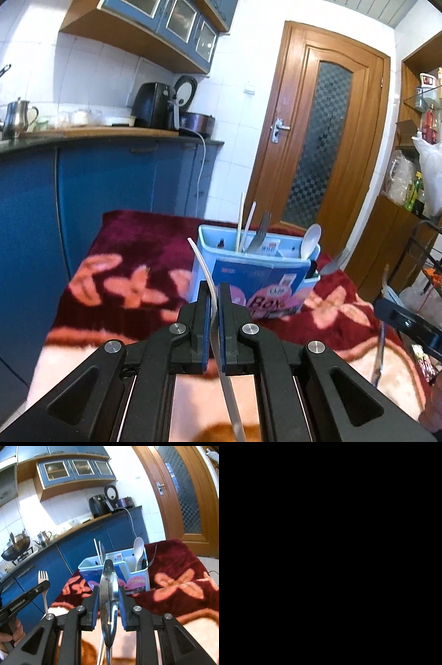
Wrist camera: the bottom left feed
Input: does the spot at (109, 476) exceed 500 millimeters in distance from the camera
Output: yes
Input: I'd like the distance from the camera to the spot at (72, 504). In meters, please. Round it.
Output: 1.18
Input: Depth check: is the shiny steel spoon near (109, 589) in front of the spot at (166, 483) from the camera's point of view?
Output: yes
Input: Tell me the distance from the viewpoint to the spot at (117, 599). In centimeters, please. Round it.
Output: 11
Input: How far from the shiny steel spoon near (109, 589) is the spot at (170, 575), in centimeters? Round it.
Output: 25
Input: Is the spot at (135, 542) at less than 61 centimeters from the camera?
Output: yes
